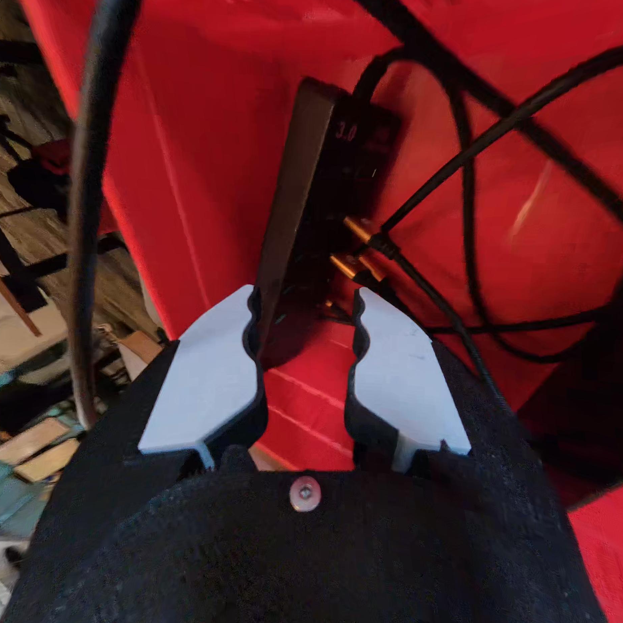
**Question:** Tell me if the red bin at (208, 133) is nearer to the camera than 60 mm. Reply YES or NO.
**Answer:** NO.

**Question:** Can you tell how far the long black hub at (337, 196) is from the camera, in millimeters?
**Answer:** Approx. 123 mm.

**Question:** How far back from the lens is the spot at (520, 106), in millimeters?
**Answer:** Approx. 77 mm.

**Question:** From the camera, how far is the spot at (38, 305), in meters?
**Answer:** Approx. 1.409 m.

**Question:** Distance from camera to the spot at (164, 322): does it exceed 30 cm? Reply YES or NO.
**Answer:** NO.

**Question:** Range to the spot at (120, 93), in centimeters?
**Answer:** Approx. 9.0 cm.

